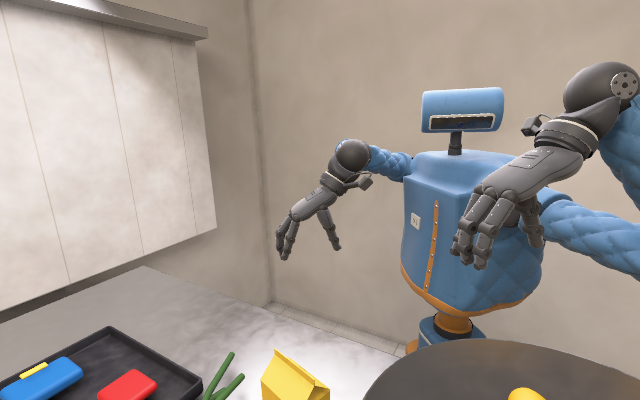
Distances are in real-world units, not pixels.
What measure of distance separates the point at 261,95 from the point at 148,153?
0.966 m

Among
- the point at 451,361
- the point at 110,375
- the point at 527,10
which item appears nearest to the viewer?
the point at 451,361

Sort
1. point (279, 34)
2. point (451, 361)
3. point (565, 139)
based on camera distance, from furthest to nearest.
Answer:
1. point (279, 34)
2. point (451, 361)
3. point (565, 139)

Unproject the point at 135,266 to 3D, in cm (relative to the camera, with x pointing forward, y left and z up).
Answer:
(162.7, 93.9, -33.9)

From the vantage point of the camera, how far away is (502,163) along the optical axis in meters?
0.819

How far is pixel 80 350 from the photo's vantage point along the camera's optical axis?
88.8 cm

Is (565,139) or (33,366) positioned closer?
(565,139)

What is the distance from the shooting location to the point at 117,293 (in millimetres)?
1197

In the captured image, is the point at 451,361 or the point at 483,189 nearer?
the point at 483,189

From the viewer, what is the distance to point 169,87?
5.046 feet

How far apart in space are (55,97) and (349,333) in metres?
2.036

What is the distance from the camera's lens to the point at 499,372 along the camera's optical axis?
60.8 cm

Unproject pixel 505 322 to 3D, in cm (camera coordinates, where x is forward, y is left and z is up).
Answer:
(171.5, -99.5, -65.7)

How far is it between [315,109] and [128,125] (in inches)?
41.20

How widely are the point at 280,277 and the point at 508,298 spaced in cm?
186.7

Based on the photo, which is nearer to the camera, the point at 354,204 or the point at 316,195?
the point at 316,195

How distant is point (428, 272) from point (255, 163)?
5.359 ft

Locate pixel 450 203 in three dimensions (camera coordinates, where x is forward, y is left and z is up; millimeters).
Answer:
(853, -348, -9)

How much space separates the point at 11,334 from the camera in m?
0.980

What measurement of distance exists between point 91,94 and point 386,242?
5.376 ft

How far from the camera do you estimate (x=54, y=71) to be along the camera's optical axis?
115.6 cm

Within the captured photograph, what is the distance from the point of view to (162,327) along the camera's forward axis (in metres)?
0.989

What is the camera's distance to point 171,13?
1.654 metres
